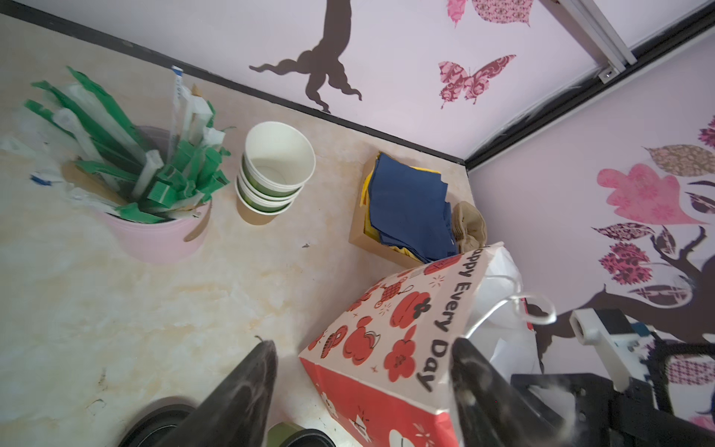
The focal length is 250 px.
which way does the paper bag at (375, 364) need to move to get to the pink cup at (165, 243)? left or right?
Answer:
left
On screen, is the pink cup at (165, 243) positioned down or up compared with the paper bag at (375, 364)?
Answer:
up
